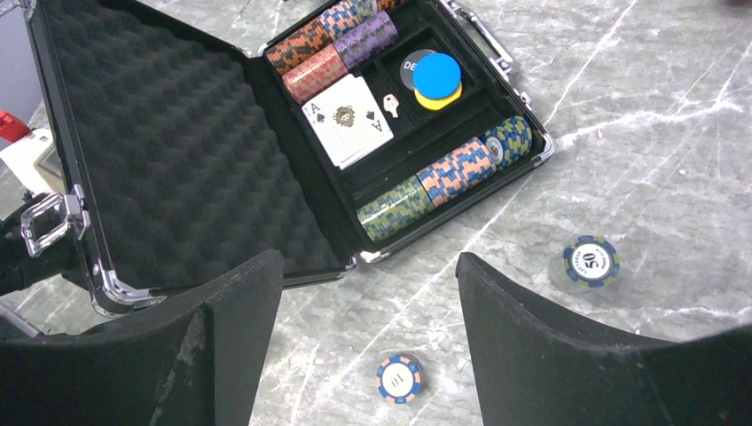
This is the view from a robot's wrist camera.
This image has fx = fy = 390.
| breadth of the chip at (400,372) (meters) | 0.042 |
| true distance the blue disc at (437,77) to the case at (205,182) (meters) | 0.253 |
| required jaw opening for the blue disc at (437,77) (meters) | 0.049 |
